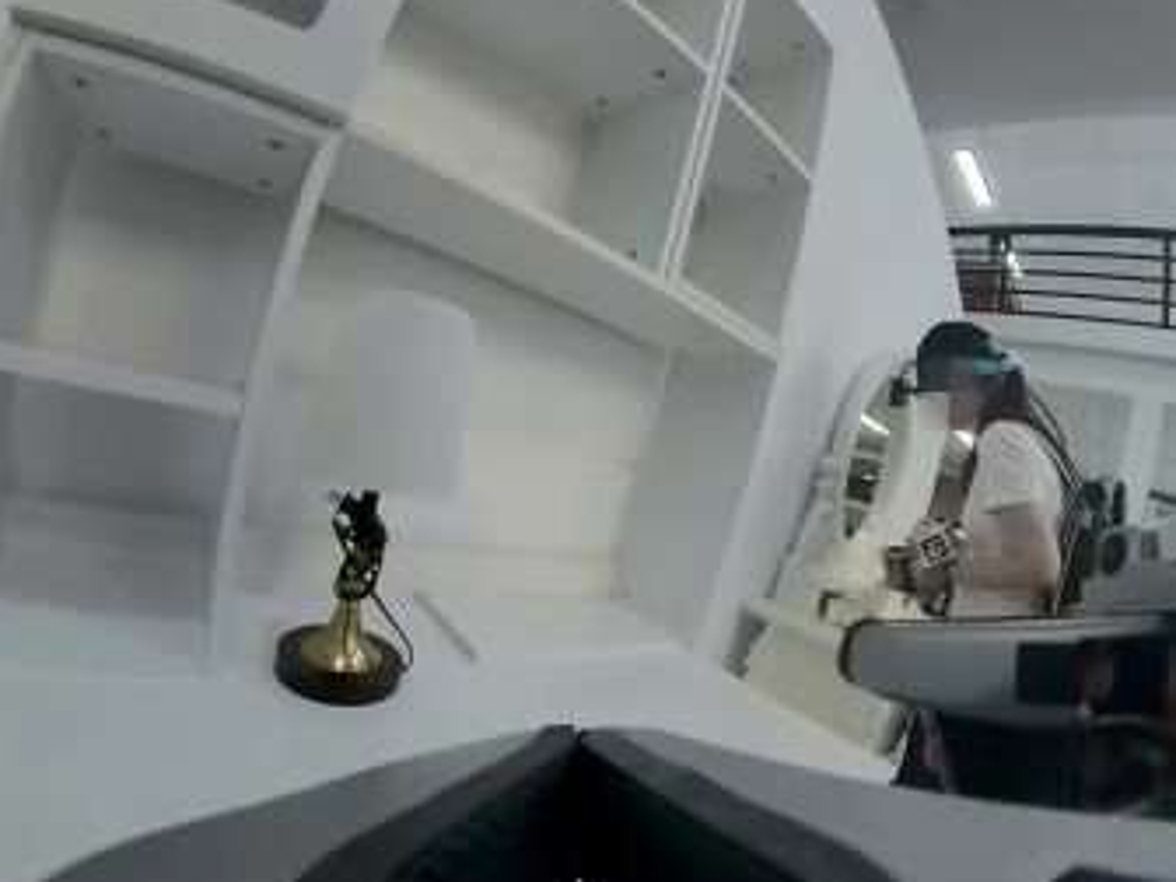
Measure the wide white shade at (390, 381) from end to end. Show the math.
Physical size ≈ 16.5 cm
Opposite edges: (376, 488), (402, 294)
Size in the image = √((402 − 376)² + (488 − 294)²) = 196 px
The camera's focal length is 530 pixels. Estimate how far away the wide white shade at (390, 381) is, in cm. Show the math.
Depth = focal length × physical size ÷ size in the image = 530 × 16.5 ÷ 196 = 44.6 cm
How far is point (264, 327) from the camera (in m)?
0.383
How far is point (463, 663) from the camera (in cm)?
61.4
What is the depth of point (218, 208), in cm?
50.6
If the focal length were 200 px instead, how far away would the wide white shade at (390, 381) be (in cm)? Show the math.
Depth = focal length × physical size ÷ size in the image = 200 × 16.5 ÷ 196 = 16.8 cm
